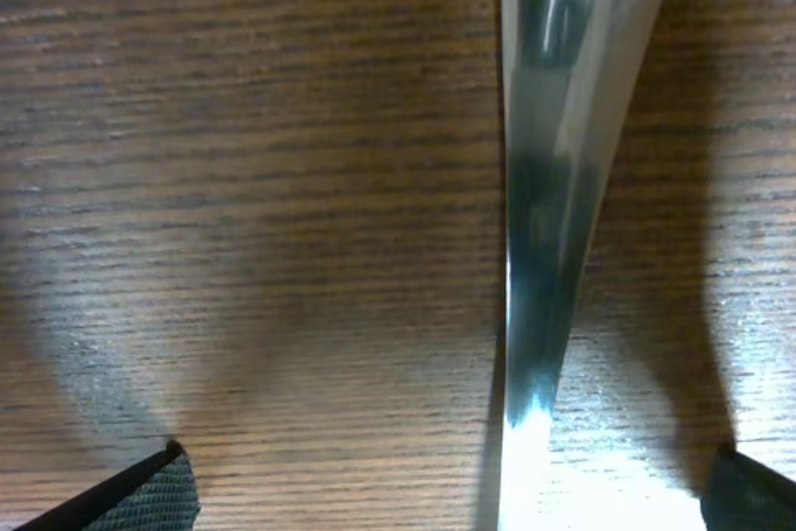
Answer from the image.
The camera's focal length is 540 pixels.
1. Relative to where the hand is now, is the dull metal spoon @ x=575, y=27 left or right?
right
